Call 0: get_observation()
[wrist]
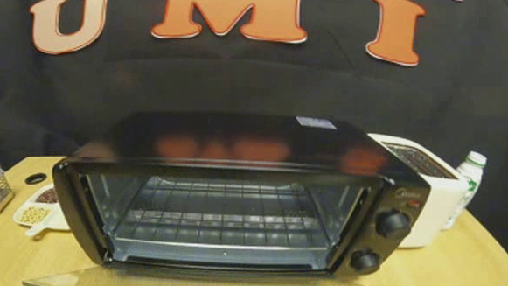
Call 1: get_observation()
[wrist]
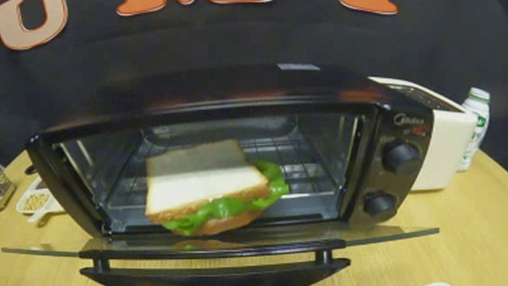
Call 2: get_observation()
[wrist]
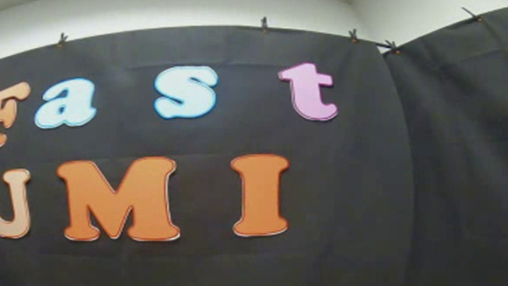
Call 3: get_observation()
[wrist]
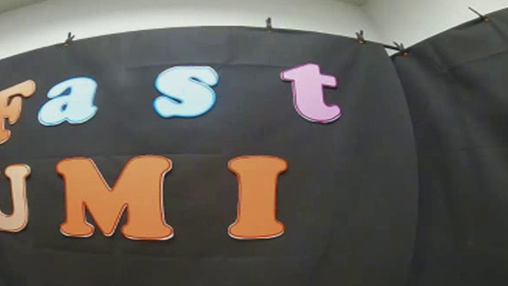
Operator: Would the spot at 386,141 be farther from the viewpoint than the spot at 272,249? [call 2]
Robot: yes
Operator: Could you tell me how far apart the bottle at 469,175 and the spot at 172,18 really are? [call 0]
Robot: 29.1 in
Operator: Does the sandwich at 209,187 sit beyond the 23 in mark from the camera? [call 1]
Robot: no
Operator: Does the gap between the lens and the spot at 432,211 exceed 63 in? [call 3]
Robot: no
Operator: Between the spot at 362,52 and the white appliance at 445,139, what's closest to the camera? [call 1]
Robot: the white appliance at 445,139
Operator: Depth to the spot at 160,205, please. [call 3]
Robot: 30.0 in
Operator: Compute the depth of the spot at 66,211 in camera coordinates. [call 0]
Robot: 9.6 in
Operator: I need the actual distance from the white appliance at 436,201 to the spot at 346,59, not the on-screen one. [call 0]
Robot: 18.4 in
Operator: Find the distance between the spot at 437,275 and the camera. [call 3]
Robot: 27.7 in
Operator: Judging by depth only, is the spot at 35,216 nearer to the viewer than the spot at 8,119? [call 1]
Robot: yes
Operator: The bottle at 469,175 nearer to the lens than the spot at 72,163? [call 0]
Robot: no
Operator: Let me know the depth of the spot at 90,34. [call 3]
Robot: 40.2 in
